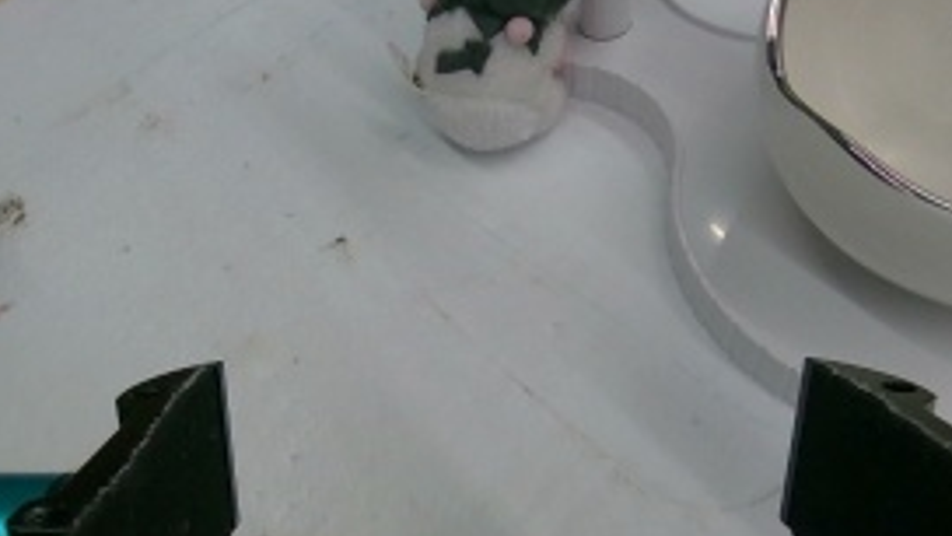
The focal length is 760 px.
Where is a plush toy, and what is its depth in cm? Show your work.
Pixel: (484, 71)
Edges: (426, 35), (560, 58)
Span in pixels = sqrt((560 - 426)^2 + (58 - 35)^2) = 136 px
Physical span ≈ 4.7 cm
Depth = focal length * physical span / span in pixels = 760 * 4.7 / 136 = 26.3 cm
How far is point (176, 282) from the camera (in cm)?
28.0
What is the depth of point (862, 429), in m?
0.090
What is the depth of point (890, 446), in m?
0.086
